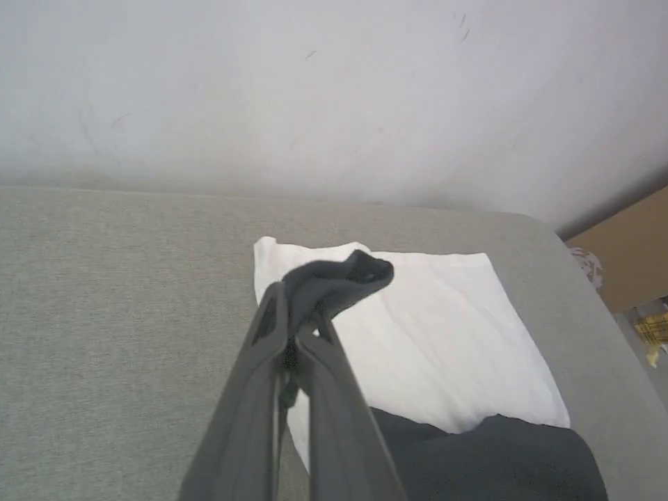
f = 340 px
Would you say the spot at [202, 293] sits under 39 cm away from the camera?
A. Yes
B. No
A
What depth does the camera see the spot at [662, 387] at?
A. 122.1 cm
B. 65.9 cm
A
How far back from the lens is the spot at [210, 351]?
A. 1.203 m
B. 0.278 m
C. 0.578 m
B
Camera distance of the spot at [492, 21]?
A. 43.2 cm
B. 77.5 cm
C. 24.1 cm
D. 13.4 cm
A
